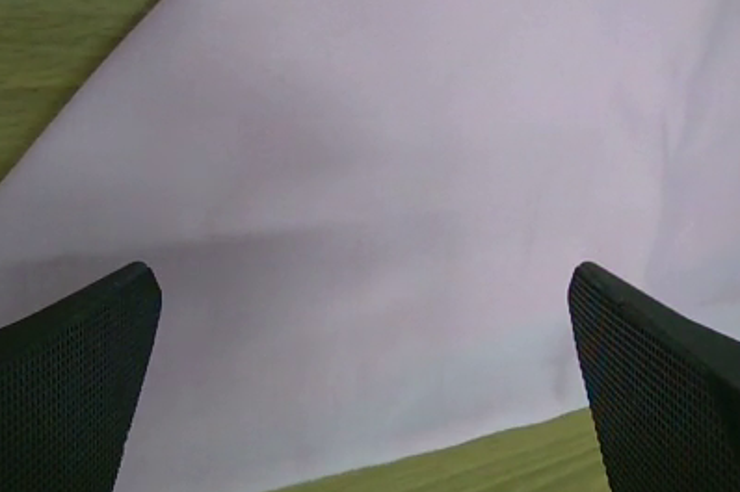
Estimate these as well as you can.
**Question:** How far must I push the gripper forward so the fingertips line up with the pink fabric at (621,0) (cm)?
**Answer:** Roughly 10.4cm ahead of the tips.

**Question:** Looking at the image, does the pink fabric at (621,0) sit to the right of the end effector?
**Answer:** yes

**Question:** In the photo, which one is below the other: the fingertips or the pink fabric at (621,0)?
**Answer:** In the photo, the fingertips are below the pink fabric at (621,0).

